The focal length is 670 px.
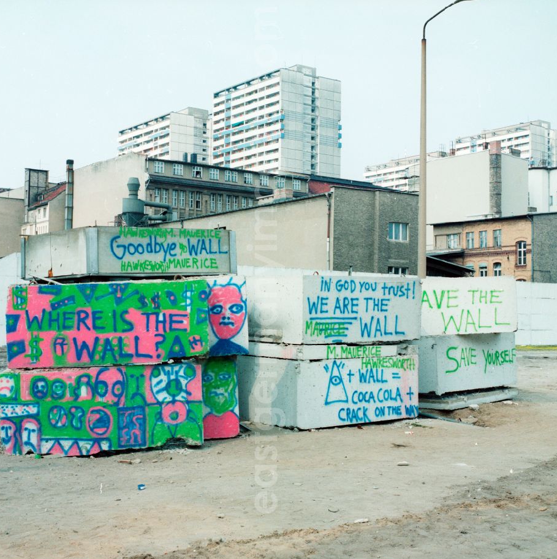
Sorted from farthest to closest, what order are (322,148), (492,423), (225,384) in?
(322,148), (492,423), (225,384)

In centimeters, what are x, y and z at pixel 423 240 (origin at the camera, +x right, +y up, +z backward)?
(280, 75, -1299)

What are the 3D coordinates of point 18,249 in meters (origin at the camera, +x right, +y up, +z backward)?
(-21.91, 2.55, -56.11)

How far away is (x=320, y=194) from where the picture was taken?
110 feet

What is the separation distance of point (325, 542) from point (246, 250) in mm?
31589

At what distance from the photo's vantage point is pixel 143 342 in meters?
7.37

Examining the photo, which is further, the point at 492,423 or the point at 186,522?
the point at 492,423

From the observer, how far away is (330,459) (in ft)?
23.3

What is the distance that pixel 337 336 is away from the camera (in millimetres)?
8798

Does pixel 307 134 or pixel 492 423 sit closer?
pixel 492 423

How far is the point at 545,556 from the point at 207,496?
2639mm

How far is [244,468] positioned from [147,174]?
1923 inches

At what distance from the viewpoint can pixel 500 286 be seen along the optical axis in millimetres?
11075

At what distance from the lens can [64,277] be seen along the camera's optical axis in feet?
28.6

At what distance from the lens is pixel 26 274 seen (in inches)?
361

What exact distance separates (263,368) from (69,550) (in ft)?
15.8

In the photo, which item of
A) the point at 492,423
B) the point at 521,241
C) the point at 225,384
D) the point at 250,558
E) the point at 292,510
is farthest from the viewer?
the point at 521,241

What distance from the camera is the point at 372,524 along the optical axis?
4.82 metres

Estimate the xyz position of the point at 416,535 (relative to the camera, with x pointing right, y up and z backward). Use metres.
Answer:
(0.94, -1.74, -4.58)

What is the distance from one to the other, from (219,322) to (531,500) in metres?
3.99

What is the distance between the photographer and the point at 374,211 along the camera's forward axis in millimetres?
36018

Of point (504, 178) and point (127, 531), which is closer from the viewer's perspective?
point (127, 531)

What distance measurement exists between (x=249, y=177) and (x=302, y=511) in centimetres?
5854
